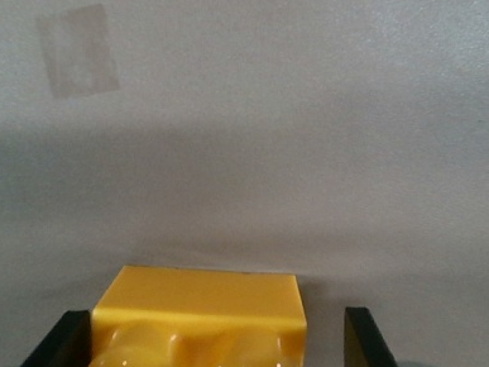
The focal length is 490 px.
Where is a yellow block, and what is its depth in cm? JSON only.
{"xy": [205, 342], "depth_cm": 14.1}
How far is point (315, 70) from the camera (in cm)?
17.0
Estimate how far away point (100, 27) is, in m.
0.167
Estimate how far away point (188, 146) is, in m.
0.171
